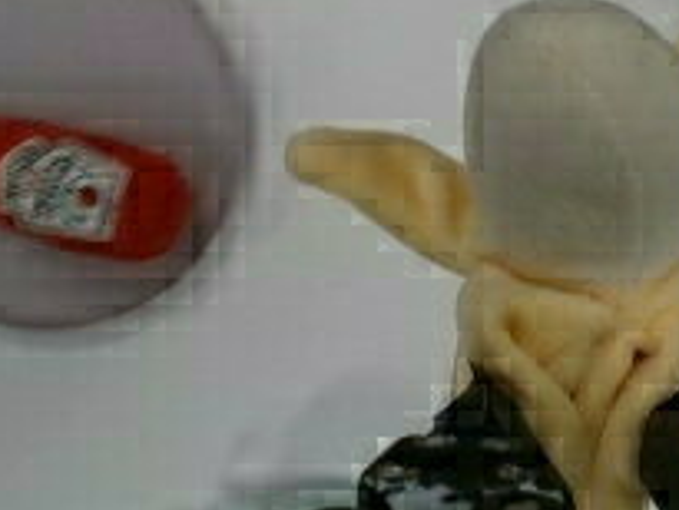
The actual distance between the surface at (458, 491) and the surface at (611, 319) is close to 2.3 inches.
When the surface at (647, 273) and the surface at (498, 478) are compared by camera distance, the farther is the surface at (647, 273).
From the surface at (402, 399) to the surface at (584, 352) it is 15.0 inches.
